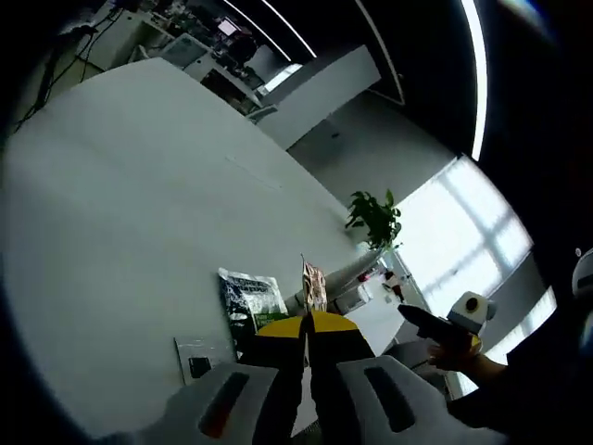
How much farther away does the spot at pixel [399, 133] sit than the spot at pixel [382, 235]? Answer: around 67.8 in
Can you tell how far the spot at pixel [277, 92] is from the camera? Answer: around 103.4 in
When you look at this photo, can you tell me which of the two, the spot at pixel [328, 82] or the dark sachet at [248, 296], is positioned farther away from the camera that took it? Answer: the spot at pixel [328, 82]
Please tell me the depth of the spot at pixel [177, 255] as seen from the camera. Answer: around 7.9 in
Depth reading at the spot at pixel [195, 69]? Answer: around 52.1 in
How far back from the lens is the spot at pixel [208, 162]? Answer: around 15.2 in
